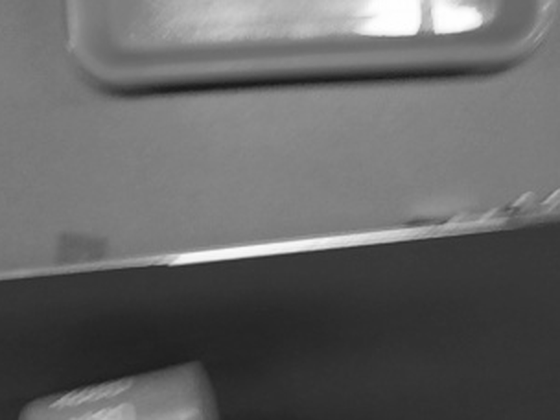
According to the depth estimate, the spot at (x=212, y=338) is 340 millimetres from the camera.
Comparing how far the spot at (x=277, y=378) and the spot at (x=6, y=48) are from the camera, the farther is the spot at (x=6, y=48).
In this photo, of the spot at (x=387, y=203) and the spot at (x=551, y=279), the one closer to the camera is the spot at (x=551, y=279).
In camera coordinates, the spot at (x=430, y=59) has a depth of 382 millimetres.
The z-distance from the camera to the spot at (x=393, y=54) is 382 millimetres.
